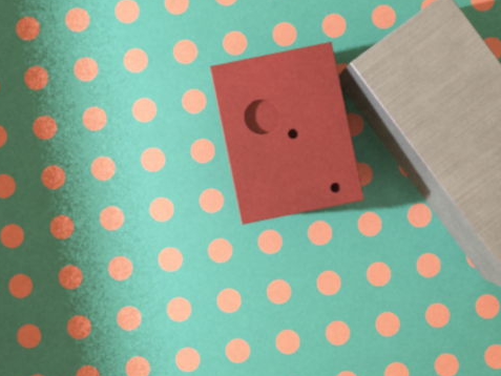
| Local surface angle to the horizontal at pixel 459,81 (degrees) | 0 |
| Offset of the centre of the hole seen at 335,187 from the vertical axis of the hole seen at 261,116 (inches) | 2.5 |
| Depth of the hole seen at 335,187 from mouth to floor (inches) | 0.4 |
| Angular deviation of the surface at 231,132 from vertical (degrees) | 90 |
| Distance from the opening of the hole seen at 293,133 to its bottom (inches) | 0.4 |
